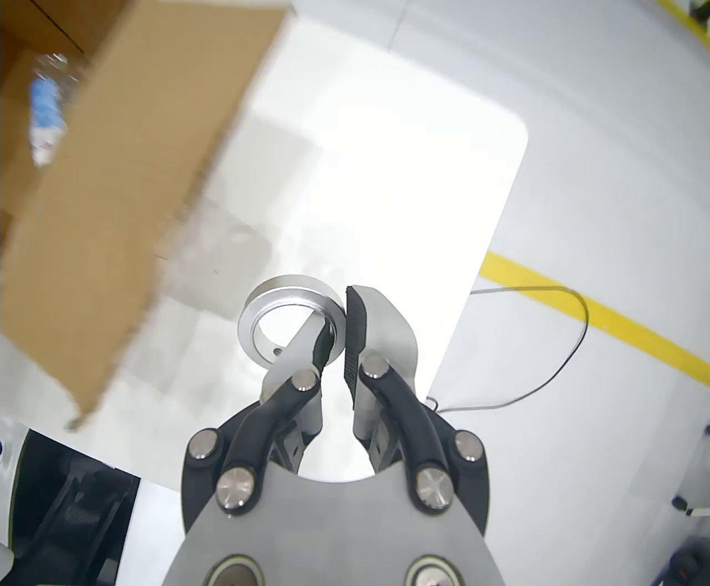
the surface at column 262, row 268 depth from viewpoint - 30.9cm.
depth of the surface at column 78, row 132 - 14.2cm.
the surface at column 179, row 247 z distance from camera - 30.2cm.
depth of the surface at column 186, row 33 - 13.0cm.
